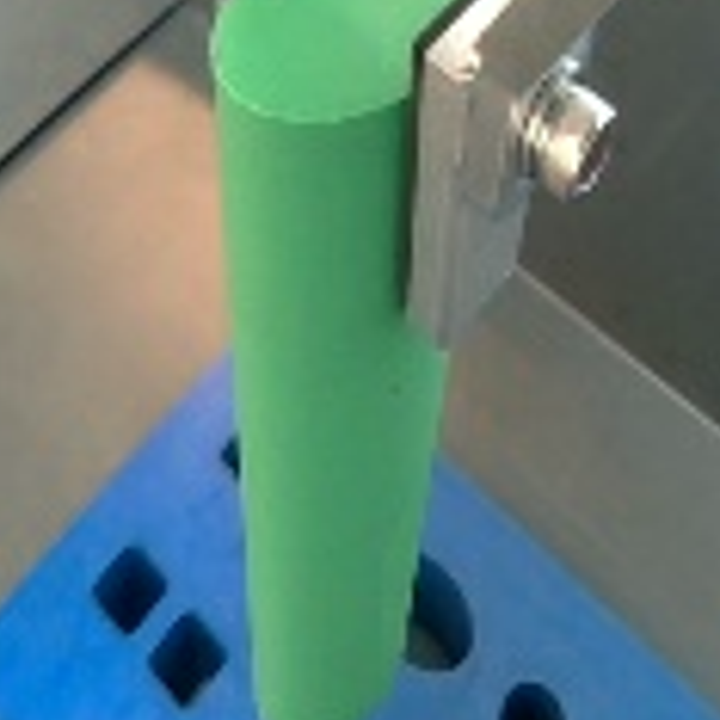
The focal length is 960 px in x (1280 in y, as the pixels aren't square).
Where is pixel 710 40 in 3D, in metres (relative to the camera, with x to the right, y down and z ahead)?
(0.140, -0.096, 0.394)

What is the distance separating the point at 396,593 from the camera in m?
0.197

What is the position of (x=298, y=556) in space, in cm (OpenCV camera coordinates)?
(-1.2, 2.8, 17.8)

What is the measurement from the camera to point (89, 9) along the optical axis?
1.836 ft

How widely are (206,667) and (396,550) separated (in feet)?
0.720

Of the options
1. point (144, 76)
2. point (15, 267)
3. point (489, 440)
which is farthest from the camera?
point (144, 76)

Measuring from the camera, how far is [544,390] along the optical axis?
0.462 metres

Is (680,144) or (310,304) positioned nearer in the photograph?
(310,304)

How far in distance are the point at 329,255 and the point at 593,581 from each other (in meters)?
0.319

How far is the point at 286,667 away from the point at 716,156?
0.285 m

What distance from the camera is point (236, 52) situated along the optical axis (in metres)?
0.121

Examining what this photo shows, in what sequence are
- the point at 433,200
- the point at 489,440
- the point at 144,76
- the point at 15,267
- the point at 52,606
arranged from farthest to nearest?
the point at 144,76 → the point at 15,267 → the point at 489,440 → the point at 52,606 → the point at 433,200

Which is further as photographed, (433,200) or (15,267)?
(15,267)

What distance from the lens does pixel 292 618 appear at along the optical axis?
0.192 metres

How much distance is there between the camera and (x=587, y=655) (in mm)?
349

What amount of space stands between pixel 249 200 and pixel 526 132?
0.037m

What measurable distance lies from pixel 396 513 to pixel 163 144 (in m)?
0.399

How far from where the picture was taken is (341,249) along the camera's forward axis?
0.127 m

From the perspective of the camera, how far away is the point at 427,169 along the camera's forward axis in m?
0.119

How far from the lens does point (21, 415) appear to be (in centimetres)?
45.8

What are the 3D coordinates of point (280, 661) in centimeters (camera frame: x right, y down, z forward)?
(-1.7, 4.9, 20.4)

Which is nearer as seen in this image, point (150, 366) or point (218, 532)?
point (218, 532)

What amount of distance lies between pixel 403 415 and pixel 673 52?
0.295 meters
